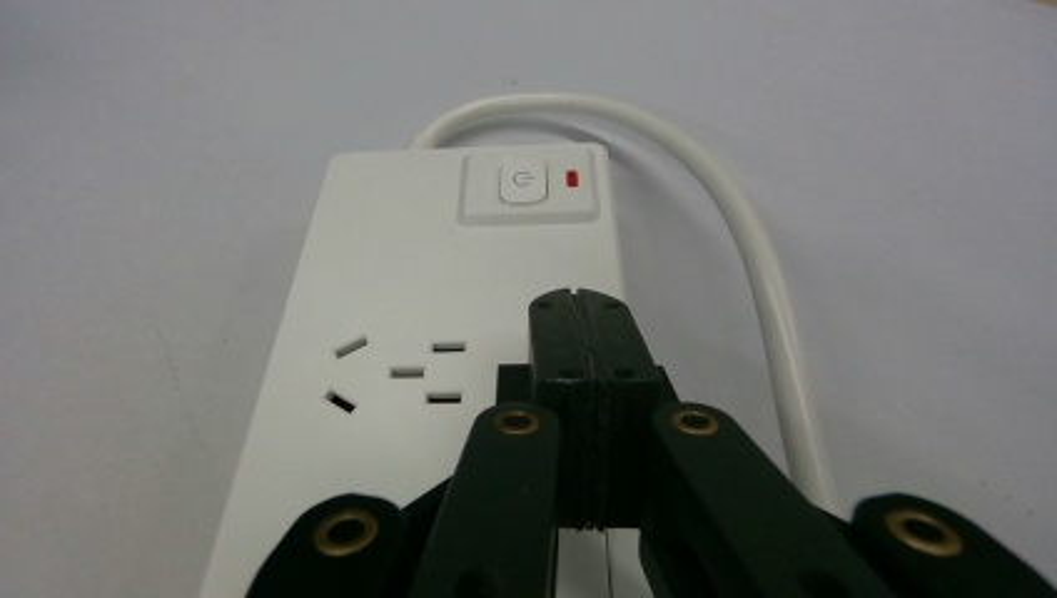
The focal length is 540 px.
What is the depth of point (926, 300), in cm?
15.4
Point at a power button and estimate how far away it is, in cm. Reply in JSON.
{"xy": [522, 175], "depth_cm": 15.2}
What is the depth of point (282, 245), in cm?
17.8
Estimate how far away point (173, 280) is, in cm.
17.2
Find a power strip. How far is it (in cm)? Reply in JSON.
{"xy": [457, 230], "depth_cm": 14.5}
